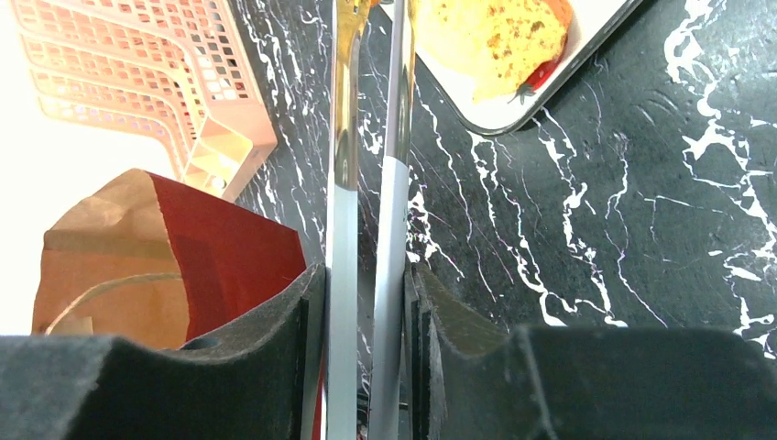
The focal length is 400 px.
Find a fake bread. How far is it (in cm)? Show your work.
Pixel: (489, 38)
Edges: (427, 50), (563, 50)
Size in pixels = 563 - 427 = 136 px
Real size ≈ 9.6 cm
Distance from the camera = focal length * real size / size in pixels = 400 * 9.6 / 136 = 28.2 cm
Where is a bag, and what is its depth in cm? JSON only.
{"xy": [122, 258], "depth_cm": 37.4}
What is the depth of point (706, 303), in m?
0.24
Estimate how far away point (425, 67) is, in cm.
34.7
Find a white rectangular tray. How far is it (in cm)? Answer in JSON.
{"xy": [495, 116], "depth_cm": 30.3}
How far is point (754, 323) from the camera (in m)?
0.22
